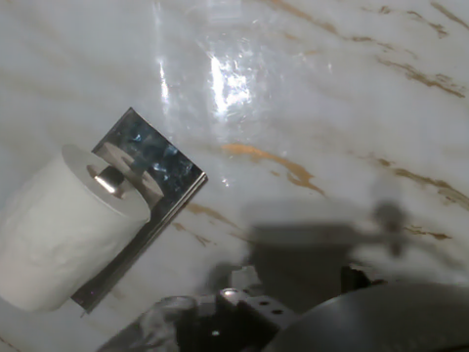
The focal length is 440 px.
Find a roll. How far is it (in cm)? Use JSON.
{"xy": [64, 225], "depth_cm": 32.2}
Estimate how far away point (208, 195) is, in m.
0.432
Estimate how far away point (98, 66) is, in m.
0.426
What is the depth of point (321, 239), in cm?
43.2
